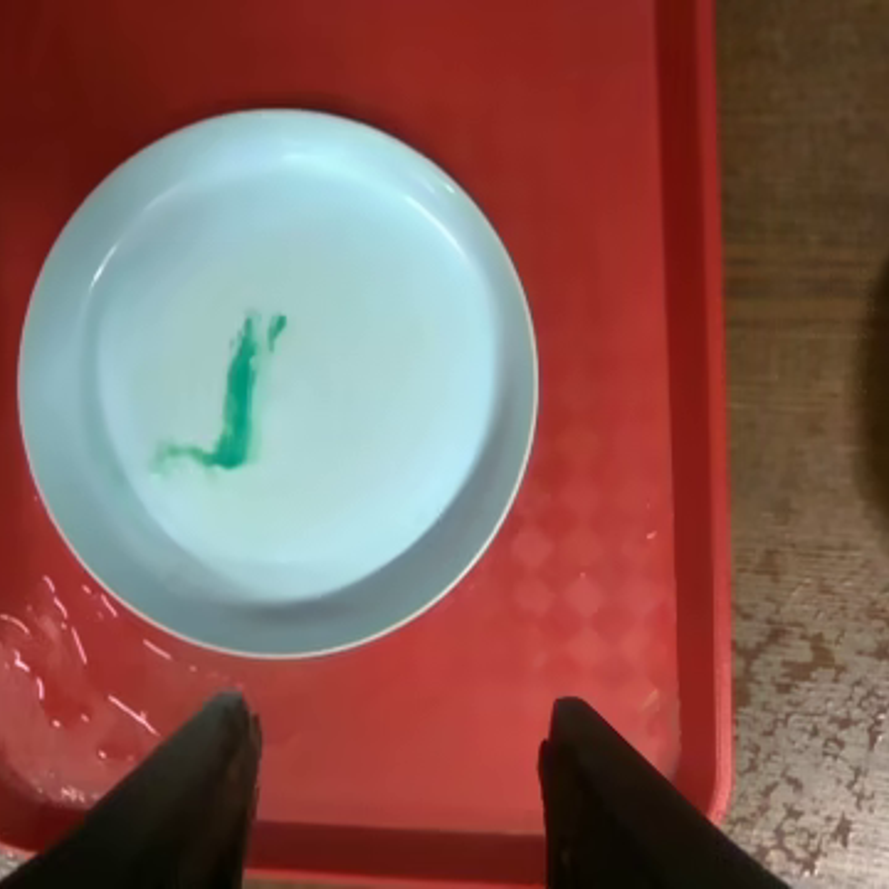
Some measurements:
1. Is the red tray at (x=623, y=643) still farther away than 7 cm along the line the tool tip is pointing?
Yep.
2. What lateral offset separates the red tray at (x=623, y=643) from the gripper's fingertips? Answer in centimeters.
7.8 cm right.
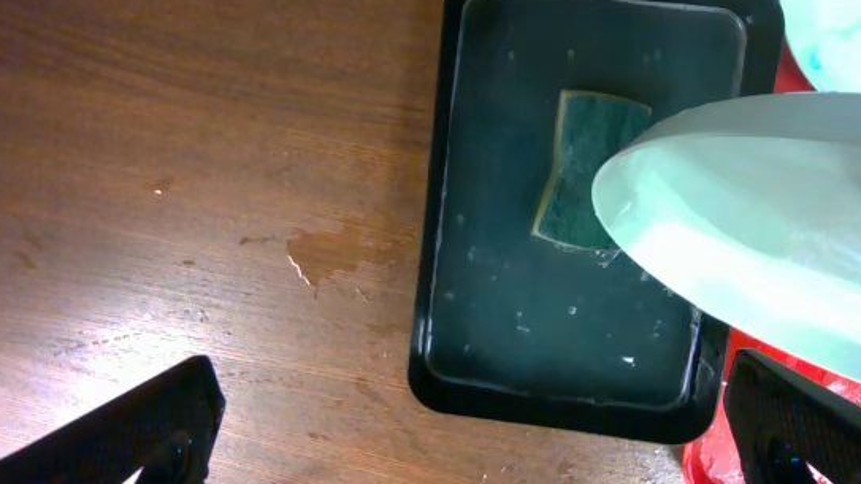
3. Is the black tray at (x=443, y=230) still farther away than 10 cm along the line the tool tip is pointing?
Yep.
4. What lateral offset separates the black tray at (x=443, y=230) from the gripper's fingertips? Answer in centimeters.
2.3 cm left.
